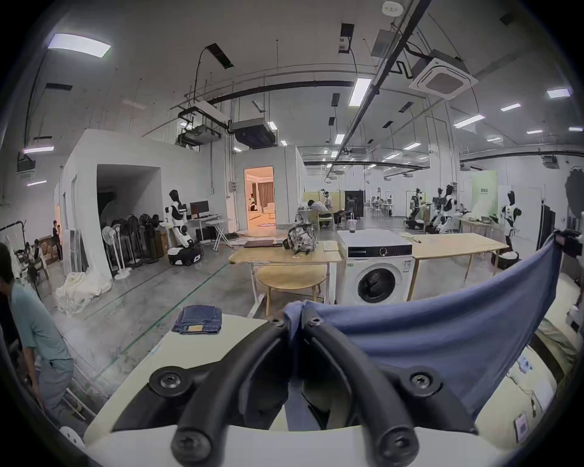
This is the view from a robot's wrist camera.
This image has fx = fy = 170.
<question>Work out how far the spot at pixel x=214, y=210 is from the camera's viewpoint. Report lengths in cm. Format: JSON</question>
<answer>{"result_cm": 566.3}</answer>
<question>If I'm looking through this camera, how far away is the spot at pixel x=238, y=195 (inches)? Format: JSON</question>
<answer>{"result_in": 246.2}</answer>
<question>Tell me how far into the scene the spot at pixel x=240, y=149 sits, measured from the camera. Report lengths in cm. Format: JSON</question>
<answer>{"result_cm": 610.6}</answer>
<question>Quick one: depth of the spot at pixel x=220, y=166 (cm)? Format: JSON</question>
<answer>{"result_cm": 537.6}</answer>
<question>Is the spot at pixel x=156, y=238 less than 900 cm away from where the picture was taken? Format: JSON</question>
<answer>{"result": true}</answer>
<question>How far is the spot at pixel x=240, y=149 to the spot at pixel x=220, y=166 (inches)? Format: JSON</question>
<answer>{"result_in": 51.5}</answer>
